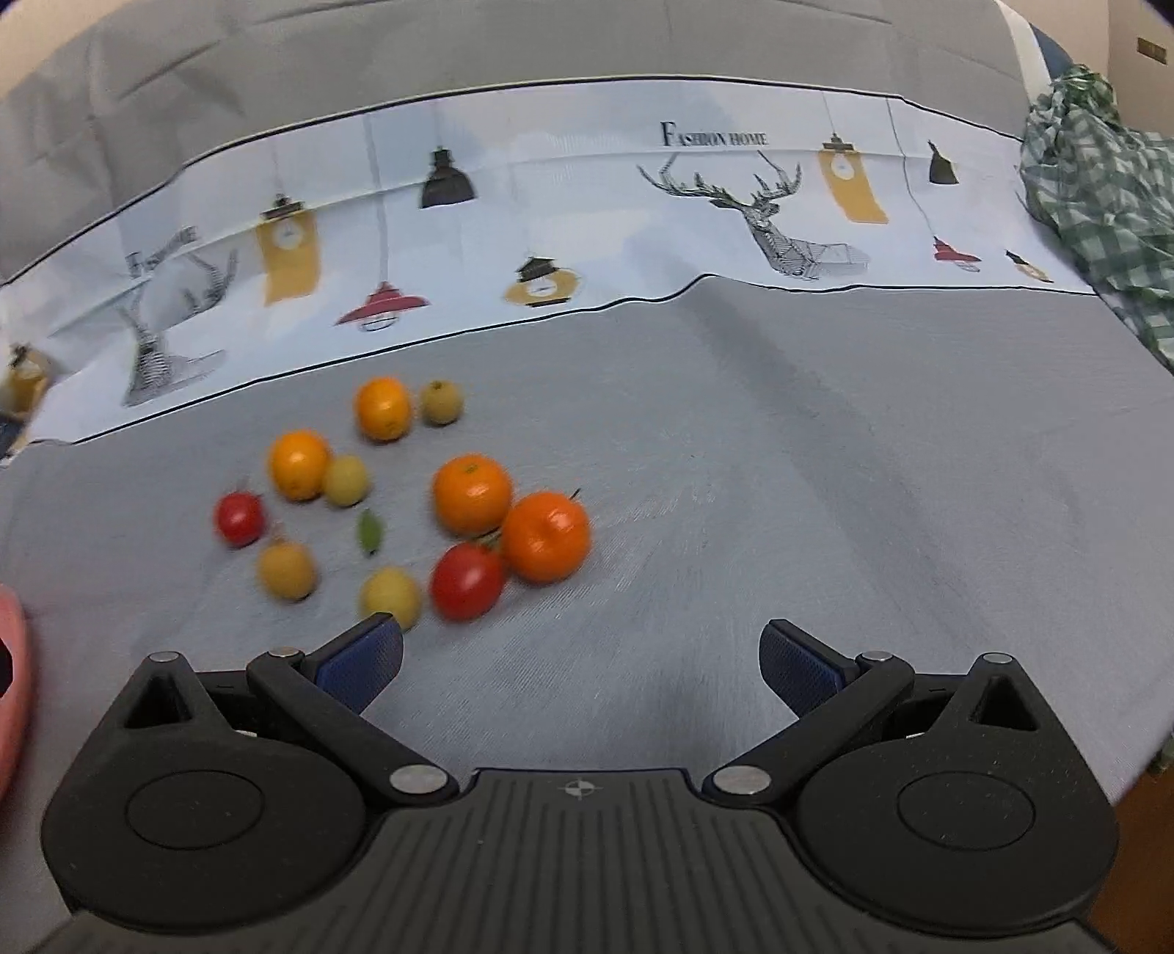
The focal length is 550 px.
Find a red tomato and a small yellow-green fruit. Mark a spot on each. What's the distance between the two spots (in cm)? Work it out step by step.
Red tomato: pixel (467, 584), depth ≈ 21.9 cm
Small yellow-green fruit: pixel (344, 485), depth ≈ 27.3 cm
Gap across the image ≈ 8.9 cm
Depth gap = 27.3 - 21.9 = 5.4 cm
Distance = sqrt(gap across the image^2 + depth gap^2) = sqrt(8.9^2 + 5.4^2) = 10.4 cm
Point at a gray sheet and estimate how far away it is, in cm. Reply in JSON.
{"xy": [919, 475], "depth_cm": 26.3}
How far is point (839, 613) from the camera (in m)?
0.21
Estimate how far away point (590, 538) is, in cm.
23.5
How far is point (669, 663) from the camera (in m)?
0.21
